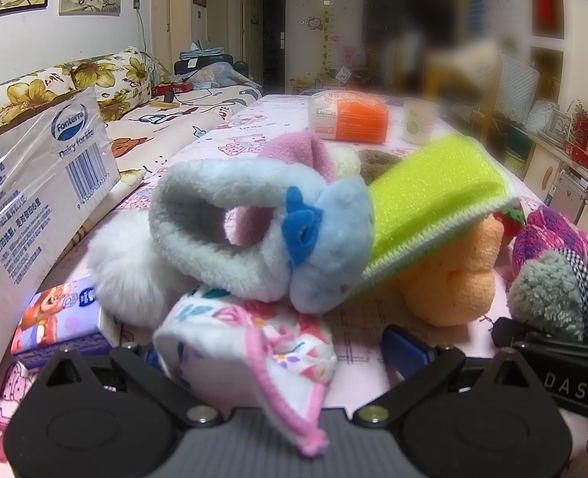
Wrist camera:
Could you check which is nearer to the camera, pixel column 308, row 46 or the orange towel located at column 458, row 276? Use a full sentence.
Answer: Of pixel column 308, row 46 and the orange towel located at column 458, row 276, the one in front from the camera's view is the orange towel located at column 458, row 276.
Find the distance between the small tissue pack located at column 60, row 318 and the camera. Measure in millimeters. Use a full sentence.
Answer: Relative to the camera, the small tissue pack located at column 60, row 318 sits at a depth of 103 mm.
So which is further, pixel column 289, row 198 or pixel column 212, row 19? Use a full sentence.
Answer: Of pixel column 289, row 198 and pixel column 212, row 19, the one farther from the camera is pixel column 212, row 19.
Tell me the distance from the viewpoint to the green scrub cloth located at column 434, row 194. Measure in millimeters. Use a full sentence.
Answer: The distance between the camera and the green scrub cloth located at column 434, row 194 comes out to 102 mm.
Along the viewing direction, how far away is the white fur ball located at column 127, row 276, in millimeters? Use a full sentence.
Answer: The white fur ball located at column 127, row 276 appears at a camera distance of 107 mm.
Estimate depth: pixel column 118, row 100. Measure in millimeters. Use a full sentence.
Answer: Measured from the camera, pixel column 118, row 100 is 984 mm away.
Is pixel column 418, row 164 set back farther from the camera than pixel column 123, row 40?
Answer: no
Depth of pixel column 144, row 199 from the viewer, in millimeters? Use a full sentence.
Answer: In camera coordinates, pixel column 144, row 199 has a depth of 248 mm.
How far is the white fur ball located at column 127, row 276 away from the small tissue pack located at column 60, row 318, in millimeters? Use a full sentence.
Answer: The white fur ball located at column 127, row 276 and the small tissue pack located at column 60, row 318 sit about 48 mm from each other.
